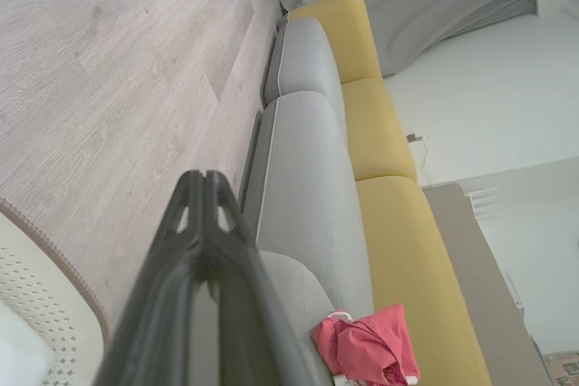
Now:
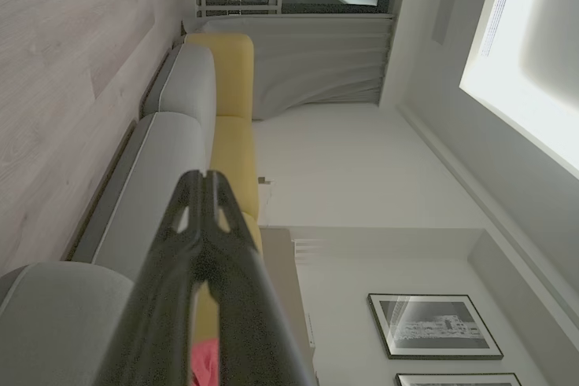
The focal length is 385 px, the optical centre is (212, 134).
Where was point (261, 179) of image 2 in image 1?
[411, 137]
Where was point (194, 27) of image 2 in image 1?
[294, 2]
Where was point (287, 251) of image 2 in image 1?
[463, 209]
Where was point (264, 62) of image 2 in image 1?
[381, 12]
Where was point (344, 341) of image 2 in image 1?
[562, 296]
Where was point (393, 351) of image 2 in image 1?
out of view
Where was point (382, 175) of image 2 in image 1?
[564, 95]
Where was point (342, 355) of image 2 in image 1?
[562, 312]
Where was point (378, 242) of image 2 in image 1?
out of view
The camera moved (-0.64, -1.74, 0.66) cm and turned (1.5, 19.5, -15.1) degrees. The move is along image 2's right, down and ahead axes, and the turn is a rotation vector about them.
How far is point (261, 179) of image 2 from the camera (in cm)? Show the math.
Same point in image 1: (411, 137)
Lens distortion: small
With the camera's turn undone = (411, 137) rotated by (-1.5, -19.5, 15.1) degrees = (259, 177)
Disparity in x = 259 - 261 = -2 px, too small to triangulate
Depth by eye ≈ 300.7 cm
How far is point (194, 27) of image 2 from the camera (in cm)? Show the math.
Same point in image 1: (294, 2)
Lens distortion: small
With the camera's turn undone = (294, 2) rotated by (-1.5, -19.5, 15.1) degrees = (192, 25)
Disparity in x = 192 - 194 = -2 px, too small to triangulate
Depth by eye ≈ 375.0 cm
